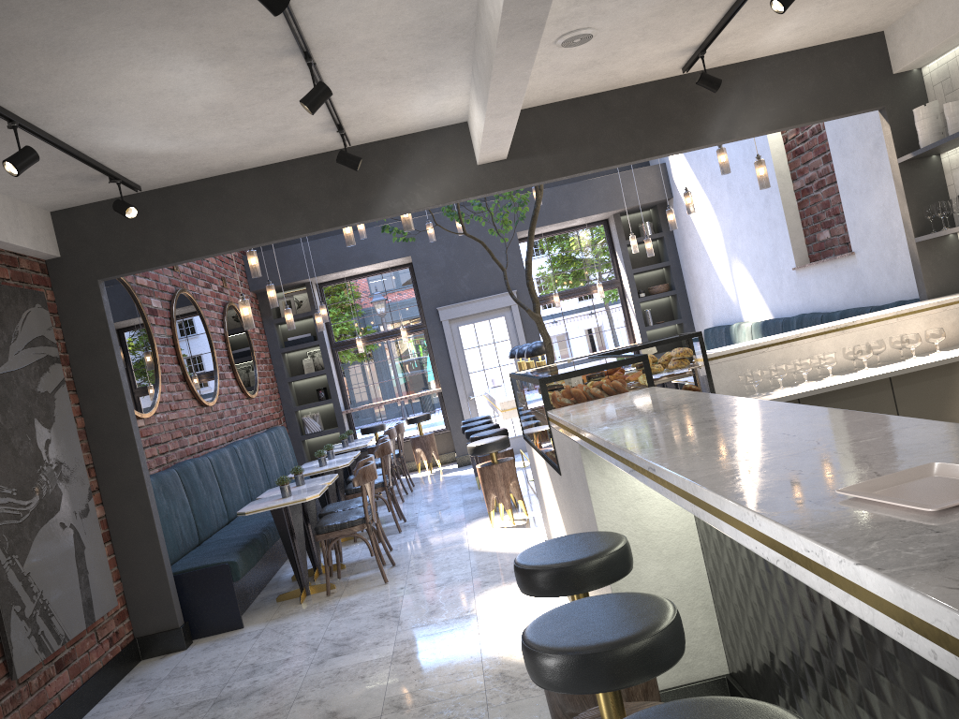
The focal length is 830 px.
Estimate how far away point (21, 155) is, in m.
3.725
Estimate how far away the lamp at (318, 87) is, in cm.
382.3
